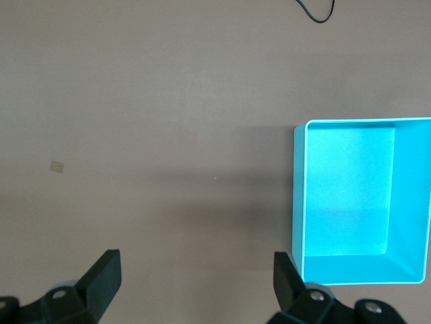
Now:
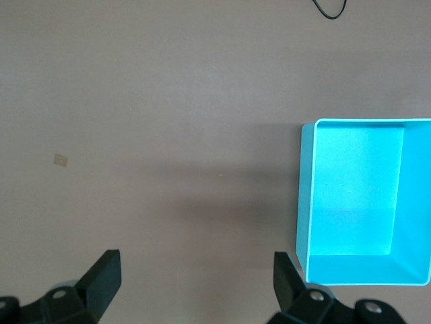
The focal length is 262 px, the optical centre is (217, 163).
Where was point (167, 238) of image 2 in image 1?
[163, 242]
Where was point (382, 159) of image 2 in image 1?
[374, 159]
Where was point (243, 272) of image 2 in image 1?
[240, 274]
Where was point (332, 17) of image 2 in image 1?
[320, 21]
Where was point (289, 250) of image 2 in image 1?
[286, 250]
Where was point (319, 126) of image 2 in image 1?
[310, 127]
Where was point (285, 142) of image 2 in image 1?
[278, 144]
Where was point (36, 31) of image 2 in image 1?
[31, 41]
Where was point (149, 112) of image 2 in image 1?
[143, 117]
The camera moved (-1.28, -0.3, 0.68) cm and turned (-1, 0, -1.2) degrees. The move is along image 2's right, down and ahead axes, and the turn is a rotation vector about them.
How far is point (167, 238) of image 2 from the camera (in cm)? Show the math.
Match in image 1: (163, 242)
Lens distortion: small
With the camera's turn undone = (163, 242) rotated by (1, 0, 1.2) degrees = (162, 236)
Disparity in x = 162 - 167 = -5 px, too small to triangulate
Estimated depth ≈ 59.7 cm
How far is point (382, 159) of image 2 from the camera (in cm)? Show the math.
Match in image 1: (374, 159)
Lens distortion: small
With the camera's turn undone = (374, 159) rotated by (1, 0, 1.2) degrees = (374, 158)
Disparity in x = 374 - 382 = -8 px, too small to triangulate
Estimated depth ≈ 56.7 cm
